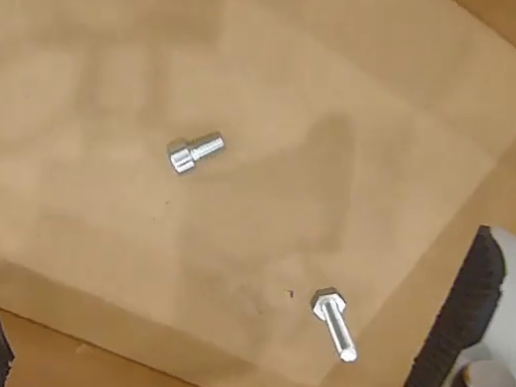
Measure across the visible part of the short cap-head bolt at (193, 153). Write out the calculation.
Real span ≈ 2.3 cm
Edges: (169, 162), (225, 143)
Span in the image = sqrt((225 - 169)^2 + (162 - 143)^2) = 59 px
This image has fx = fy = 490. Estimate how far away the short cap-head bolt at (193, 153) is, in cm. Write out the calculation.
Distance from the camera = focal length * real span / span in the image = 490 * 2.3 / 59 = 19.1 cm
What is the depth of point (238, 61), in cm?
18.2
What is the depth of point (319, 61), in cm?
18.3
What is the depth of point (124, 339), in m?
0.232
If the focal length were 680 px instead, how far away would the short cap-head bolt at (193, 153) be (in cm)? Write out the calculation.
Distance from the camera = focal length * real span / span in the image = 680 * 2.3 / 59 = 26.5 cm
